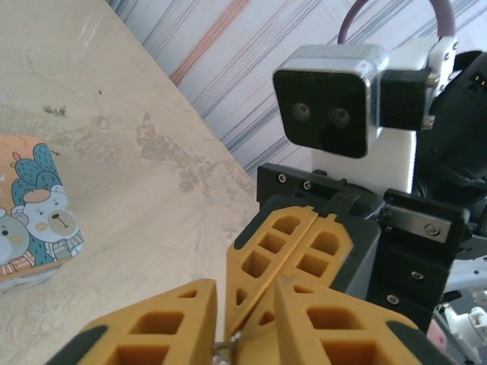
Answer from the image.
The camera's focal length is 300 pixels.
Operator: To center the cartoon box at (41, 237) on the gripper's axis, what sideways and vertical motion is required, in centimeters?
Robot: Left: 16.8cm, down: 7.8cm
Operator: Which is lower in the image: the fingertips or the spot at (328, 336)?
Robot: The spot at (328, 336)
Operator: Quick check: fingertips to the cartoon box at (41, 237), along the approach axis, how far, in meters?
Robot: 0.129m
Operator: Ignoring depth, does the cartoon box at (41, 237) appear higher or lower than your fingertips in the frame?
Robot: Higher
